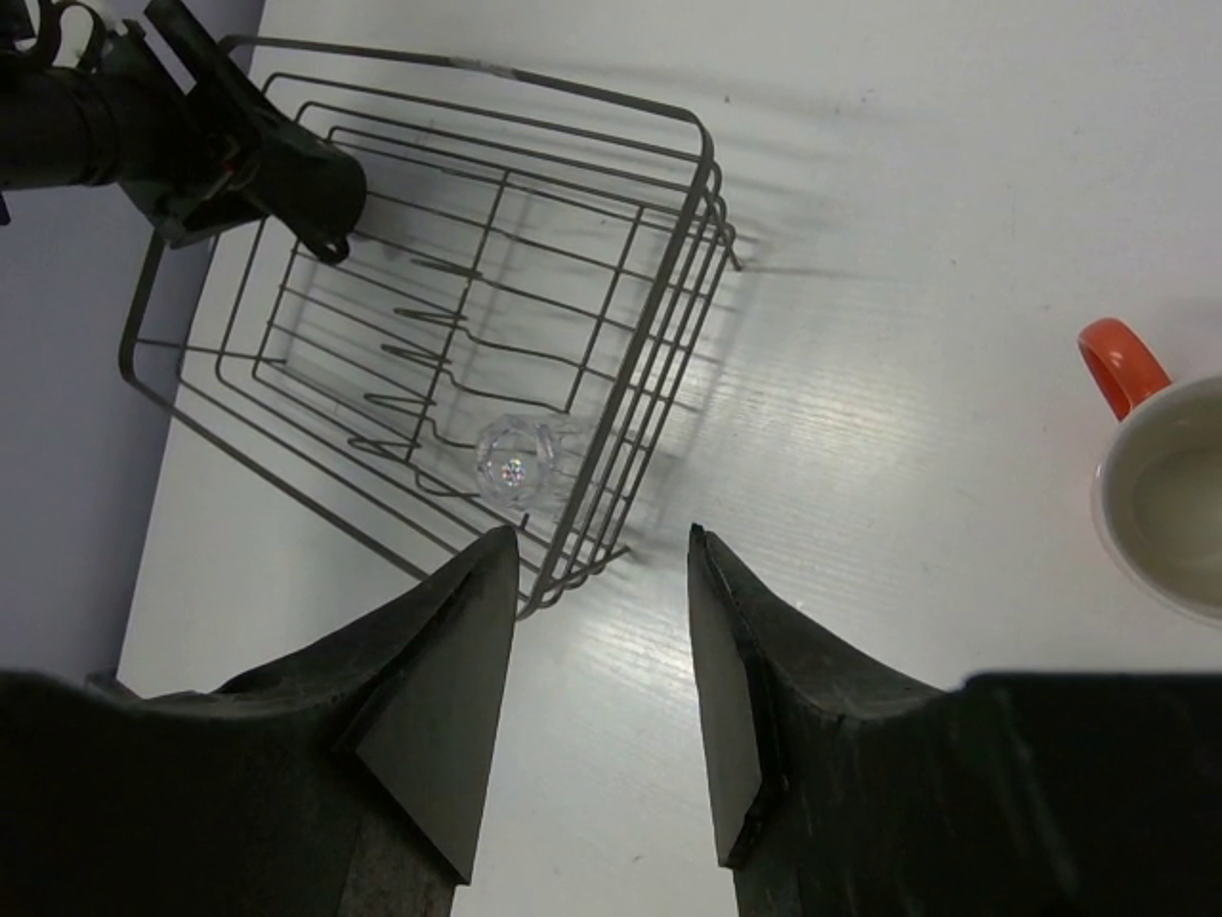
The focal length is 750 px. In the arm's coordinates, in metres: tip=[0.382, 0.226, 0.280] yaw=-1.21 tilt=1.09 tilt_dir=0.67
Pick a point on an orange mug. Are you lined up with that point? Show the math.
Orange mug: at (1159, 469)
Spot straight below the gripper: (884, 552)
Offset right in the picture ≈ 0.118 m
Offset up in the picture ≈ 0.035 m
Picture right, in the arm's axes = (cos(yaw), sin(yaw)) = (cos(-1.21), sin(-1.21)) = (0.353, -0.936)
Picture up, in the arm's axes = (-sin(yaw), cos(yaw)) = (0.936, 0.353)
Move = offset right · picture right + offset up · picture up = 0.118 · (0.353, -0.936) + 0.035 · (0.936, 0.353) = (0.074, -0.098) m
Goal = tip + move = (0.382, 0.226) + (0.074, -0.098) = (0.456, 0.128) m
Distance to move = √(0.074² + (-0.098)²) = 0.123 m
Lined up (within 0.02 m)? 0.123 ≥ 0.02, so no
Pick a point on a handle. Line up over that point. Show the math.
Handle: at (1121, 363)
Spot straight below the gripper: (884, 552)
Offset right in the picture ≈ 0.101 m
Offset up in the picture ≈ 0.064 m
Picture right, in the arm's axes = (cos(yaw), sin(yaw)) = (cos(-1.21), sin(-1.21)) = (0.353, -0.936)
Picture up, in the arm's axes = (-sin(yaw), cos(yaw)) = (0.936, 0.353)
Move = offset right · picture right + offset up · picture up = 0.101 · (0.353, -0.936) + 0.064 · (0.936, 0.353) = (0.096, -0.072) m
Goal = tip + move = (0.382, 0.226) + (0.096, -0.072) = (0.478, 0.154) m
Distance to move = √(0.096² + (-0.072)²) = 0.120 m
Lined up before the move (within 0.02 m)? 0.120 ≥ 0.02, so no
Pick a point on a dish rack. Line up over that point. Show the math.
Dish rack: at (537, 266)
Spot straight below the gripper: (884, 552)
Offset right in the picture ≈ -0.213 m
Offset up in the picture ≈ 0.187 m
Picture right, in the arm's axes = (cos(yaw), sin(yaw)) = (cos(-1.21), sin(-1.21)) = (0.353, -0.936)
Picture up, in the arm's axes = (-sin(yaw), cos(yaw)) = (0.936, 0.353)
Move = offset right · picture right + offset up · picture up = -0.213 · (0.353, -0.936) + 0.187 · (0.936, 0.353) = (0.100, 0.265) m
Goal = tip + move = (0.382, 0.226) + (0.100, 0.265) = (0.482, 0.491) m
Distance to move = √(0.100² + 0.265²) = 0.283 m
Lined up before the move (within 0.02 m)? 0.283 ≥ 0.02, so no
